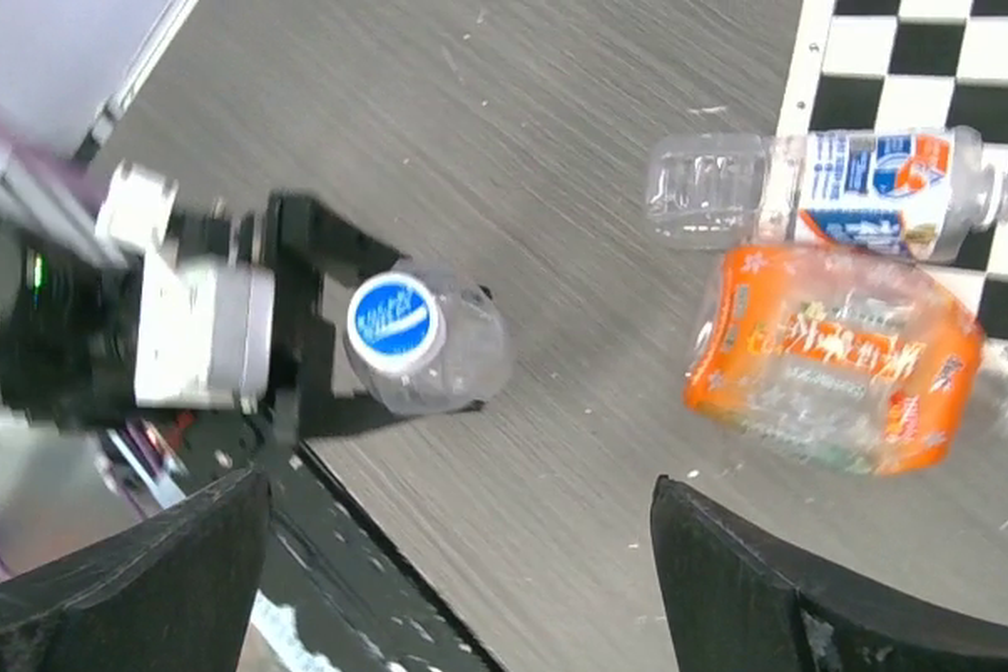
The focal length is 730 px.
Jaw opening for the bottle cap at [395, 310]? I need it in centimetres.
3.0 cm
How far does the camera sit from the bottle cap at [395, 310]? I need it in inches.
9.1 in
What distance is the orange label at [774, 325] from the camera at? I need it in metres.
0.398 m
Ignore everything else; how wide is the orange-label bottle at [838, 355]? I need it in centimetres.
13.5 cm
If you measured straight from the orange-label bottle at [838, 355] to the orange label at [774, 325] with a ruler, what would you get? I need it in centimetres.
3.9 cm
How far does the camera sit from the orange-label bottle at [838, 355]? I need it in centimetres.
39.7 cm
